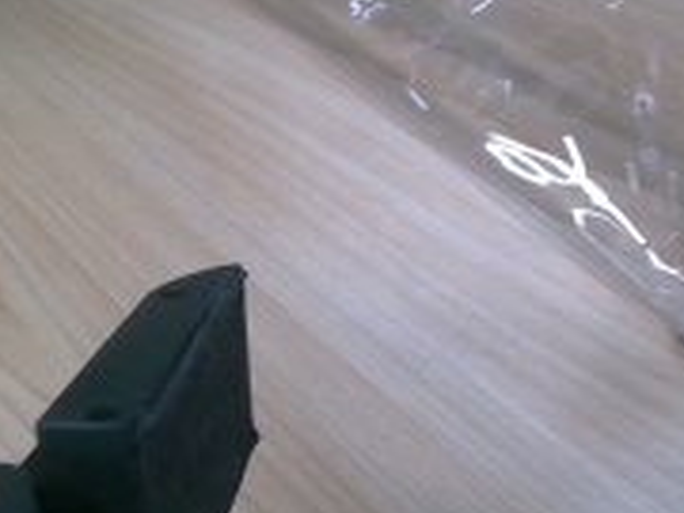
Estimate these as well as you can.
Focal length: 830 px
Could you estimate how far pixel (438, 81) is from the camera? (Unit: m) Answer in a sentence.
Pixel (438, 81) lies at roughly 0.204 m from the camera.
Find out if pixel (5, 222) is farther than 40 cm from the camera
no
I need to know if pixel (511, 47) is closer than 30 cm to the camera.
yes
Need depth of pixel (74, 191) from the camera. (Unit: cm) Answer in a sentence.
The camera is separated from pixel (74, 191) by 19.1 cm.
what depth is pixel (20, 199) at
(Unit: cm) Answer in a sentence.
Pixel (20, 199) sits 19.1 cm from the camera.
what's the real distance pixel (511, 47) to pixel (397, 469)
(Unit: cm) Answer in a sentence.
Measured point to point, pixel (511, 47) and pixel (397, 469) are 11.6 cm apart.
